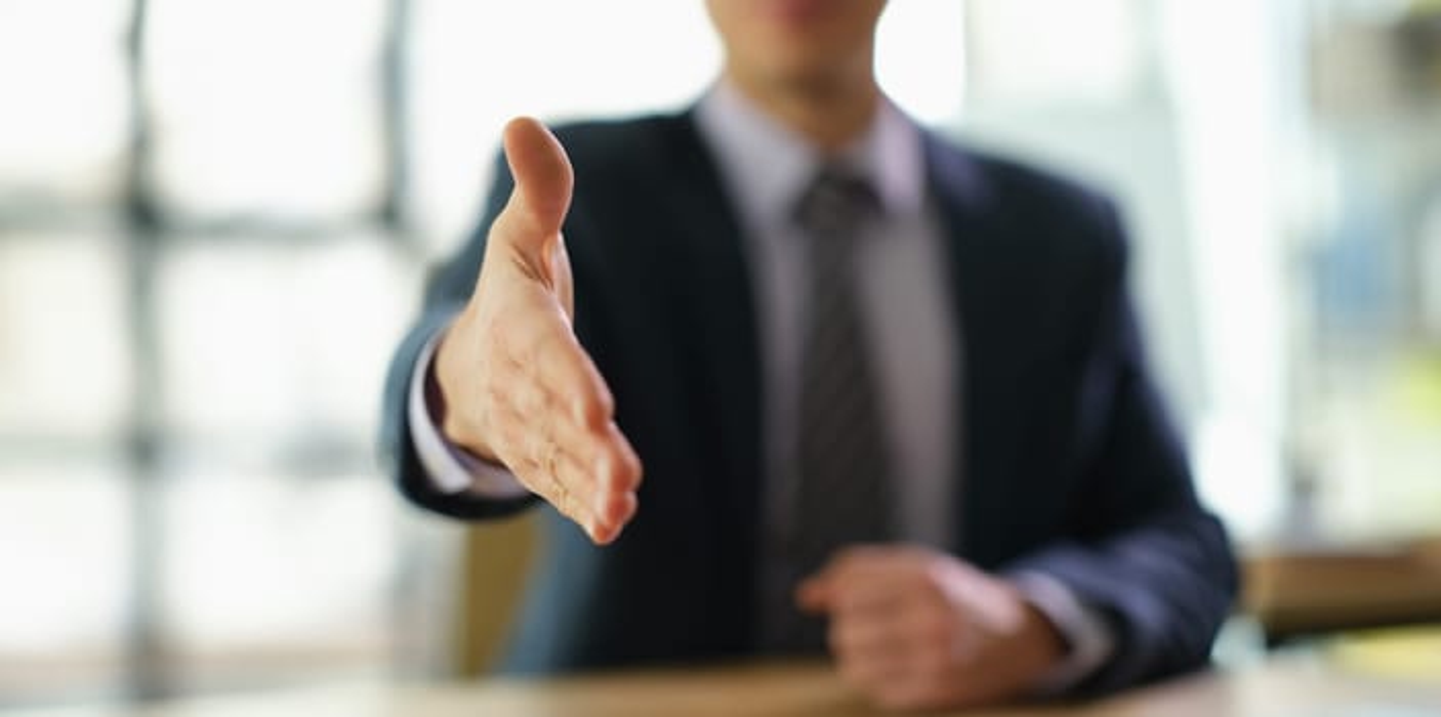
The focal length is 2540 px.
[request] is the white dress shirt over 1 m wide
(Y/N)
[reply] N
[request] What's the camera depth reading for the suit sleeve at (1138, 513)? Round it.
[reply] around 2.0 m
[request] Please identify which of the shirt cuff at (447, 453) and the white dress shirt is nearest the camera.
[reply] the shirt cuff
[request] Is the suit sleeve at (1138, 513) more than 0.3 m wide, edge to edge? (Y/N)
[reply] N
[request] Guess the length of the suit lapel at (718, 355). Round it.
[reply] around 0.3 m
[request] Could you figure out which of the suit lapel at (718, 355) and the striped necktie is farther away?
[reply] the striped necktie
